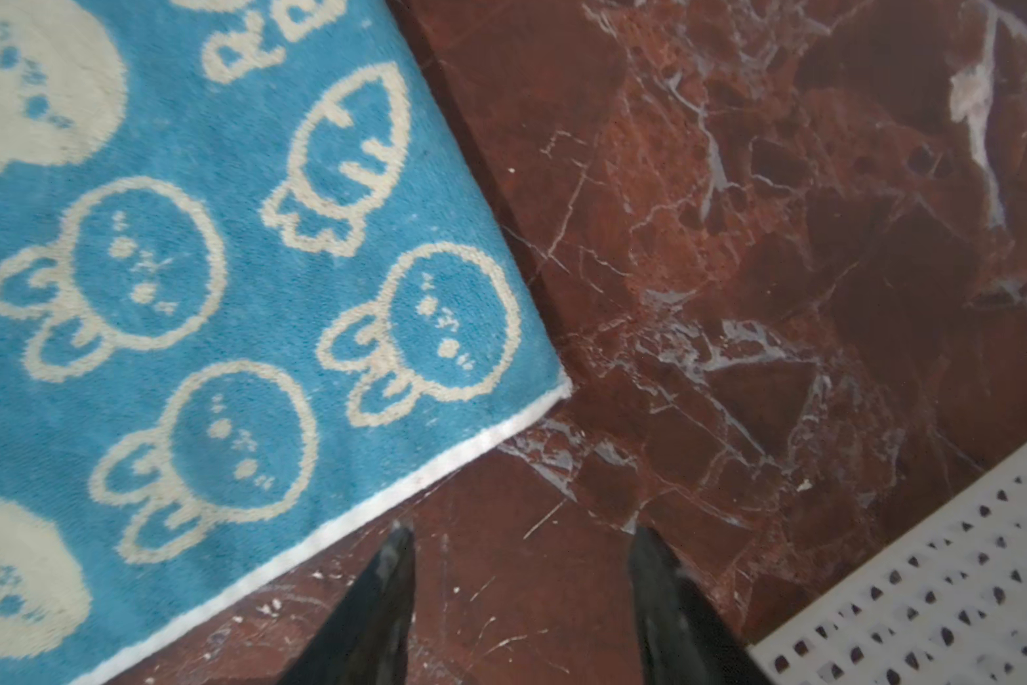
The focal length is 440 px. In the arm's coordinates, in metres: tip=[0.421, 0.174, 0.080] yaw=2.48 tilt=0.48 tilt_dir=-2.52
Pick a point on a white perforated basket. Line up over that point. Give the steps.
White perforated basket: at (1016, 590)
Going straight down, the gripper lands at: (487, 447)
Offset right in the picture: about 0.182 m
Offset up in the picture: about -0.047 m
Picture right, in the arm's axes = (cos(yaw), sin(yaw)) = (cos(2.48), sin(2.48)) = (-0.789, 0.614)
Picture up, in the arm's axes = (-sin(yaw), cos(yaw)) = (-0.614, -0.789)
Move = offset right * picture right + offset up * picture up = 0.182 * (-0.789, 0.614) + (-0.047) * (-0.614, -0.789) = (-0.115, 0.149) m
Target = tip + move = (0.421, 0.174) + (-0.115, 0.149) = (0.306, 0.323) m
Length of the move = sqrt((-0.115)^2 + 0.149^2) = 0.188 m
Lined up before moving (within 0.02 m)? 0.188 >= 0.02, so no
